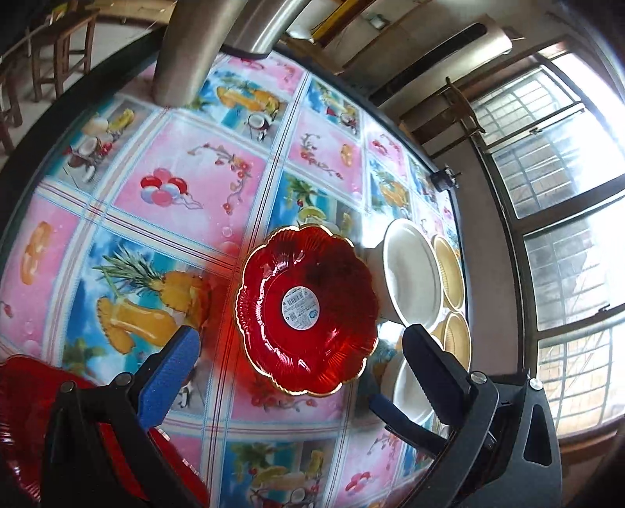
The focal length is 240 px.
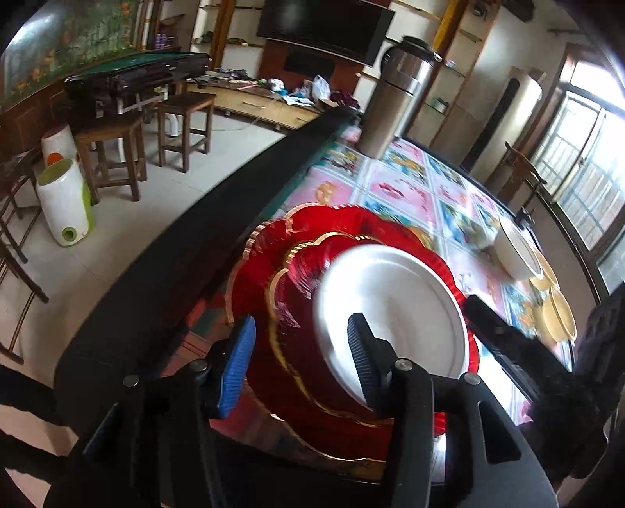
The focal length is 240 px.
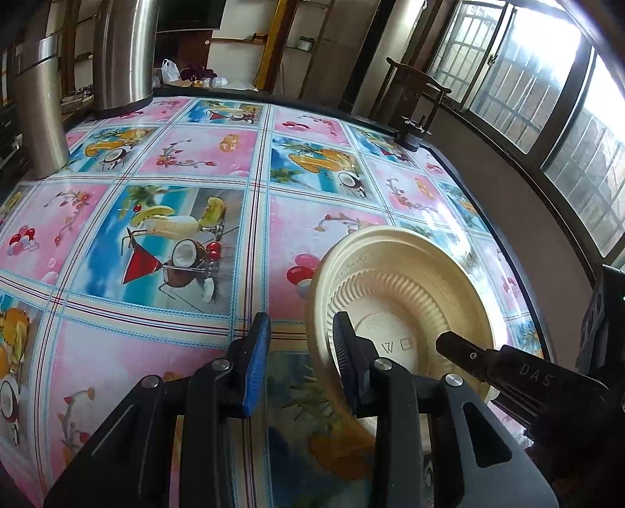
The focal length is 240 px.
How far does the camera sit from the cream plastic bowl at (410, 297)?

17.0 cm

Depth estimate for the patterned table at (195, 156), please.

23.5 cm

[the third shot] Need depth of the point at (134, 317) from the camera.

12.1 cm

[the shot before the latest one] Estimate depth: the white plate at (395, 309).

17.8 cm

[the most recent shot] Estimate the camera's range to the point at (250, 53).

150.5 cm

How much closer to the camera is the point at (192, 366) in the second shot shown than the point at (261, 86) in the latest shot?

164.2 cm

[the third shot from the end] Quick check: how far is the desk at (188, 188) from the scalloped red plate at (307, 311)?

16.5 cm

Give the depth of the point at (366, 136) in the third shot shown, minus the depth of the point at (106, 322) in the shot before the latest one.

28.2 cm

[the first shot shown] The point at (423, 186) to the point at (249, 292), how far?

51.2 cm

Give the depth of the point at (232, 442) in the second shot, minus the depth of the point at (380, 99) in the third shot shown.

-113.1 cm

